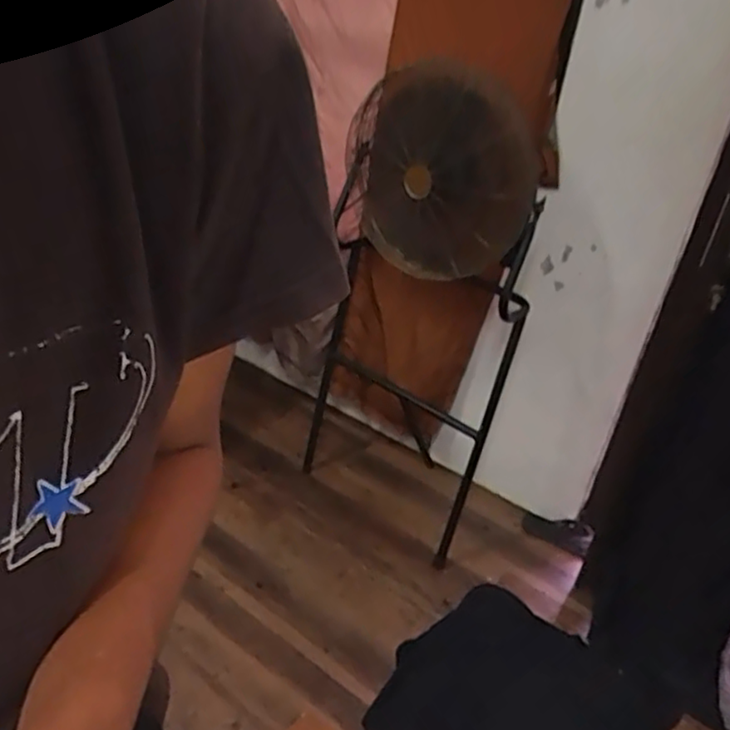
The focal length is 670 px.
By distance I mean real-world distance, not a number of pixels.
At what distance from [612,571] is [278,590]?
920mm

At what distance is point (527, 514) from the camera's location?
206.6 cm

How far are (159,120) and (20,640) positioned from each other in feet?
0.674

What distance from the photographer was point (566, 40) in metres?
1.436

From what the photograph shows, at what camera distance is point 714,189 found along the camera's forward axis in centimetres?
138.9

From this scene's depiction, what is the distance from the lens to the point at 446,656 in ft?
3.463

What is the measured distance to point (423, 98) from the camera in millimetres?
1463

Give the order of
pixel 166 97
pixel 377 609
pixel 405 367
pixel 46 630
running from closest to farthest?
1. pixel 166 97
2. pixel 46 630
3. pixel 377 609
4. pixel 405 367

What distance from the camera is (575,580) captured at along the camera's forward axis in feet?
6.178

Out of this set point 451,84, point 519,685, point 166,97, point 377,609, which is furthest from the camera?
point 377,609

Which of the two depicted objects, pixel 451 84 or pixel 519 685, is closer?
pixel 519 685

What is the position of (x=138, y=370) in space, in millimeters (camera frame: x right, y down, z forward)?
(-84, 2, 248)

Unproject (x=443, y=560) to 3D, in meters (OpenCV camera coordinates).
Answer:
(0.221, 0.551, 1.879)

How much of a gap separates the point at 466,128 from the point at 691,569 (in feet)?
3.982

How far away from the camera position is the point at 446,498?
6.705ft

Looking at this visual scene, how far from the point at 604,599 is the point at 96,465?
1861 mm

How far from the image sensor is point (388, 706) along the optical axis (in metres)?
1.060

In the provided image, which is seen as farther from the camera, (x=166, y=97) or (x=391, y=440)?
(x=391, y=440)

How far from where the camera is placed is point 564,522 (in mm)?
2000

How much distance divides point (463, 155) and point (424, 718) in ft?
3.542

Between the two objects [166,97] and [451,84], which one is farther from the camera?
[451,84]

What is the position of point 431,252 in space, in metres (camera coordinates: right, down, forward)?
(0.158, -0.270, 1.599)

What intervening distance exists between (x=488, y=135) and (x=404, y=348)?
71.0cm
